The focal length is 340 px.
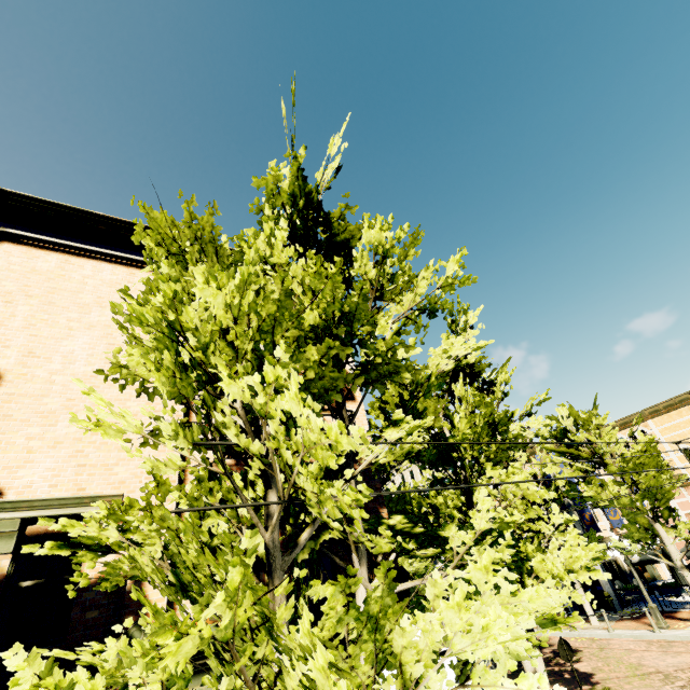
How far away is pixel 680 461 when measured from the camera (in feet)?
100

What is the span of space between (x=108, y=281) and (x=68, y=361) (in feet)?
8.76

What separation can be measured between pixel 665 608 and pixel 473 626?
81.4 feet

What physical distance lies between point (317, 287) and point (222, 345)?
1862 mm

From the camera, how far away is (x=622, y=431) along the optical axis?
34.5 m

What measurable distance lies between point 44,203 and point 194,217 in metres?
7.19

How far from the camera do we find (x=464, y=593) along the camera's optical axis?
9.93 ft

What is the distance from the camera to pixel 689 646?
43.3 feet

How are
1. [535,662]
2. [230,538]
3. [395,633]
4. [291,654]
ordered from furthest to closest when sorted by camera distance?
[535,662], [395,633], [291,654], [230,538]

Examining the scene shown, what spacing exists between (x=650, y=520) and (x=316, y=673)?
20756mm

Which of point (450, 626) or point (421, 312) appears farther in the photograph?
point (421, 312)

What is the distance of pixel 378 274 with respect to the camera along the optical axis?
5617 mm

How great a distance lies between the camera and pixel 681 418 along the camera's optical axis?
1212 inches

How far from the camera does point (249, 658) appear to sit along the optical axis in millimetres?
2975

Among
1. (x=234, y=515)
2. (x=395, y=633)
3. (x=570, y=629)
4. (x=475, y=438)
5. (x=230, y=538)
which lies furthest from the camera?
(x=570, y=629)

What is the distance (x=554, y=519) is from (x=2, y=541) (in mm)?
13444

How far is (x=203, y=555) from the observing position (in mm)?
2646

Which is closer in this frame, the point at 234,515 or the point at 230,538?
the point at 230,538

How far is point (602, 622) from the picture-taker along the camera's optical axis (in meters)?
18.1

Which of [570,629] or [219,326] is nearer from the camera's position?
[219,326]

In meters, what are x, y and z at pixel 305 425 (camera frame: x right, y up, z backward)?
(-0.31, -0.64, -2.75)

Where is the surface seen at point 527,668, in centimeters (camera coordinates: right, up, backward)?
(428, -759, -809)

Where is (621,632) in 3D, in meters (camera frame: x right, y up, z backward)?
(12.79, -13.29, -15.96)
